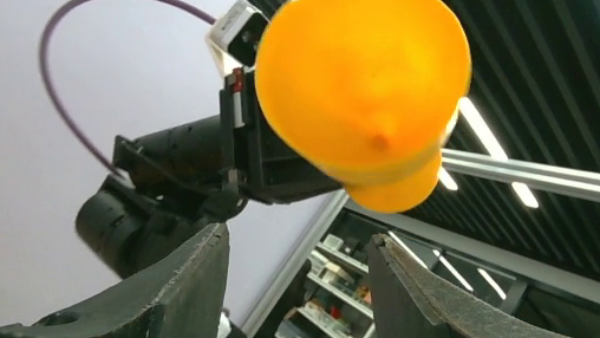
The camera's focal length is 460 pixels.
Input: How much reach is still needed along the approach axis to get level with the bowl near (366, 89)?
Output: Depth-wise, along the approach, the bowl near (366, 89) lies in front of the fingers by 4.4 centimetres.
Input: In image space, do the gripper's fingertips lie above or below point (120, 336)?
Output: The gripper's fingertips appear above point (120, 336) in the frame.
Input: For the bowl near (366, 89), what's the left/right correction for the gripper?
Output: I need to move sideways to line up with the bowl near (366, 89), and the move is 2.3 centimetres to the right.
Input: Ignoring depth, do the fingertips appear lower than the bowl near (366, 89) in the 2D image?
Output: Yes.
